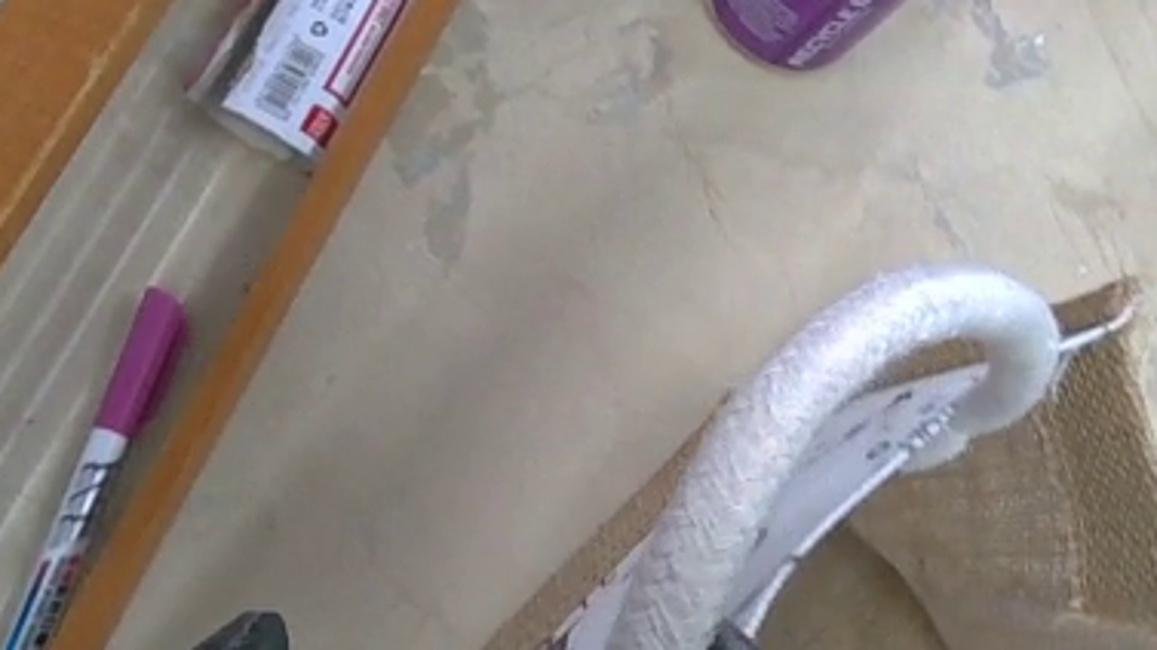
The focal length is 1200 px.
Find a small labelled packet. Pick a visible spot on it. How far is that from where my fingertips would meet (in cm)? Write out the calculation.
Where the fingertips would meet: pixel (480, 640), depth ≈ 14.8 cm
Small labelled packet: pixel (311, 38), depth ≈ 35.0 cm
Forward = object depth - fingertip depth = 35.0 - 14.8 = 20.2 cm
Right of the fingertips ≈ -6.1 cm
Down from the fingertips ≈ -14.3 cm
Straight-line distance = √(forward² + right² + down²) = √(20.2² + (-6.1)² + (-14.3)²) = 25.5 cm
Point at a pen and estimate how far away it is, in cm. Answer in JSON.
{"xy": [87, 504], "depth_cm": 31.5}
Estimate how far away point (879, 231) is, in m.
0.430
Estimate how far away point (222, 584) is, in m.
0.335
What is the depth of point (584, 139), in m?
0.398
